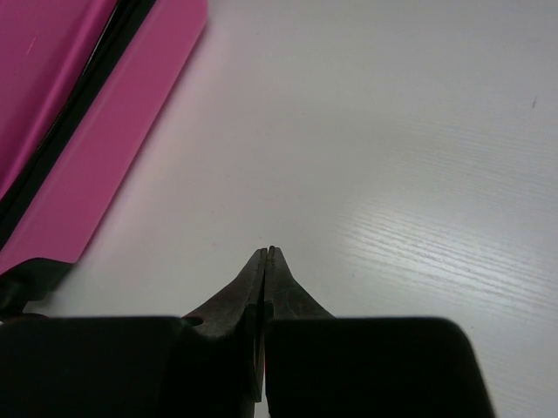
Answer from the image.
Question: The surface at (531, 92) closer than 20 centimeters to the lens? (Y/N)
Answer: N

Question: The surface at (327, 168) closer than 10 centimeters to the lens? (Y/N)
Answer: N

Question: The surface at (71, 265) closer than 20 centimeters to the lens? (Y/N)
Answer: N

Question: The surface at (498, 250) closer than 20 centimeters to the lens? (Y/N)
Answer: N

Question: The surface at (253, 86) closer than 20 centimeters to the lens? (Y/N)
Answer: N

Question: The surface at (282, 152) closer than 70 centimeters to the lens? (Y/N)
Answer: Y

